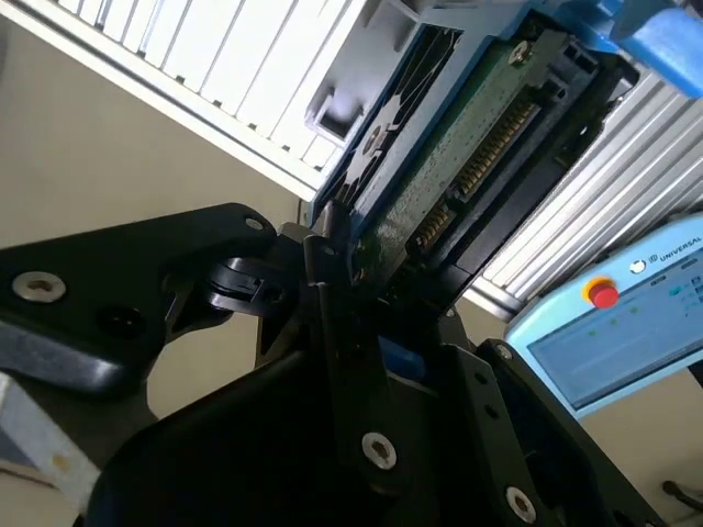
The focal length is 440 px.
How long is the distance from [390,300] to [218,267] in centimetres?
4.4

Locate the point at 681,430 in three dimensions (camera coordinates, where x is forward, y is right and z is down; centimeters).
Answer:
(196.8, 151.9, 77.6)

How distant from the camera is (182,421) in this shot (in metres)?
0.065

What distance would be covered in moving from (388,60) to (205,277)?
36.9 cm

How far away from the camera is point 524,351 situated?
550 millimetres

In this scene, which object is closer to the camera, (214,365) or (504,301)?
(504,301)

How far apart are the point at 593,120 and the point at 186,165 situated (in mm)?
1361

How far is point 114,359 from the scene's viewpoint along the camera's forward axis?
2.49 inches

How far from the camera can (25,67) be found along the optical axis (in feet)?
3.877

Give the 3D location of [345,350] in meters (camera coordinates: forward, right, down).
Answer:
(0.085, -0.001, 0.017)

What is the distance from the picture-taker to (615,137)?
449mm

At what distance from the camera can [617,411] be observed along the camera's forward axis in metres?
1.905

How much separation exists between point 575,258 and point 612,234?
4.9 centimetres

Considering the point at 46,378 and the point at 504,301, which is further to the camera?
the point at 504,301

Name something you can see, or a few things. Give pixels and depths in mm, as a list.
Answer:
- green board (466, 143): 107 mm

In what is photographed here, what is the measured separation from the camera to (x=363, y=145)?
18.0 centimetres

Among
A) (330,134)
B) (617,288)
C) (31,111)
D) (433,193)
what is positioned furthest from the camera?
(31,111)

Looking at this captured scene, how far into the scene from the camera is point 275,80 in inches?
16.99
